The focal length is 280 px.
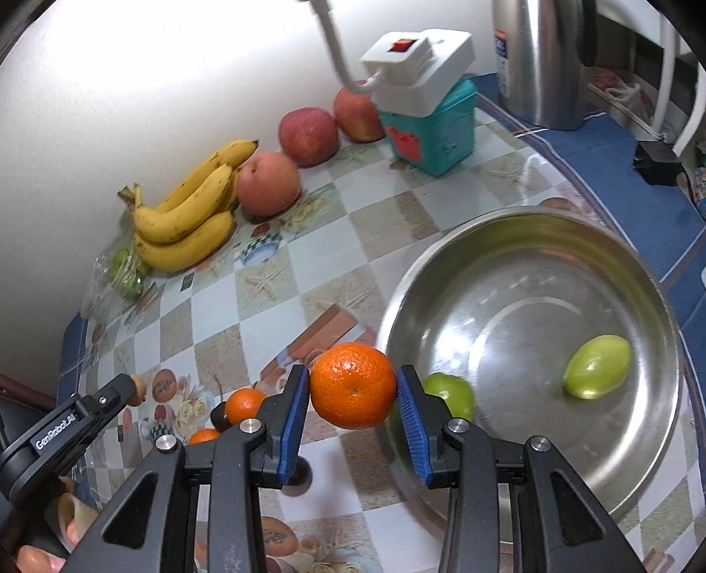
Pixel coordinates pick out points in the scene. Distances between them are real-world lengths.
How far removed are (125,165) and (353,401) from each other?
47.1cm

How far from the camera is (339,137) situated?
0.34 metres

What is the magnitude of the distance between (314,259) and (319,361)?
0.15m

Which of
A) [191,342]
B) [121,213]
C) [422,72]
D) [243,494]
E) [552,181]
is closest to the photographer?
[243,494]

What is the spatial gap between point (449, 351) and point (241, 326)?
0.18 metres

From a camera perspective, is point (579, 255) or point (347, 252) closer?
point (579, 255)

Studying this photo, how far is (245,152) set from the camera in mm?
302

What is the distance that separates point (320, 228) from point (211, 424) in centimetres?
21.9

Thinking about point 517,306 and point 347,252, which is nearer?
point 517,306

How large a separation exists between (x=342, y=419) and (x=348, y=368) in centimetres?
2.2

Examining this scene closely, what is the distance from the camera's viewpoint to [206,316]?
27.2 centimetres

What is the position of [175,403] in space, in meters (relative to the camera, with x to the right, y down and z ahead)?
(-0.193, 0.125, 0.243)

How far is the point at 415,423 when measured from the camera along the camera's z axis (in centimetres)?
8.1

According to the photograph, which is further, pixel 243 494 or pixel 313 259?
pixel 313 259

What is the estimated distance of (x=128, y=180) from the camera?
1.067 feet

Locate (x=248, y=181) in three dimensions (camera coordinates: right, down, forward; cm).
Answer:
(-10.9, -11.1, 26.9)

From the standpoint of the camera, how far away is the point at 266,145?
35.8cm

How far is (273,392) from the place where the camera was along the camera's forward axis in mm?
215

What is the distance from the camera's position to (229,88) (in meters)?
0.29

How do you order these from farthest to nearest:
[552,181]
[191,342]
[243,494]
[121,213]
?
[121,213], [191,342], [552,181], [243,494]

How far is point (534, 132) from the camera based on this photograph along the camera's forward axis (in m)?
0.25

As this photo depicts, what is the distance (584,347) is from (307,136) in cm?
32.8

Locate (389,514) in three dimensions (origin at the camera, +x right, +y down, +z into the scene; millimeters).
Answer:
(26, 156, 147)
